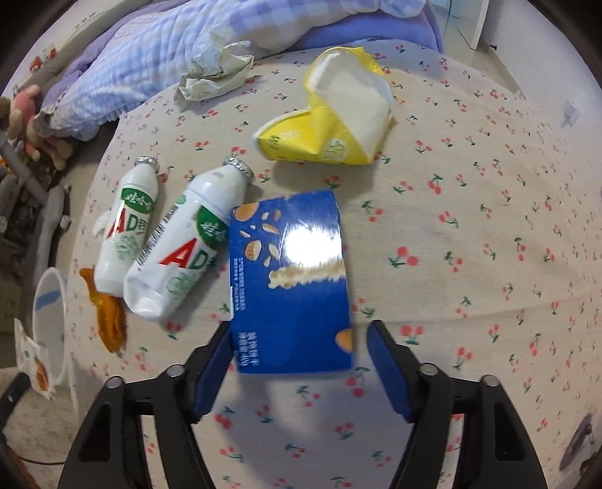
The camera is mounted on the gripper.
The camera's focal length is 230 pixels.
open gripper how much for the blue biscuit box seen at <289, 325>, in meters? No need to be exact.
The blue biscuit box seen at <289, 325>: about 0.06 meters.
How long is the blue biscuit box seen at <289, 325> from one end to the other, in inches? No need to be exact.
Approximately 4 inches.
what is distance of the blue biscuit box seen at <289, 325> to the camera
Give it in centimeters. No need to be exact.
Roughly 11 centimeters.
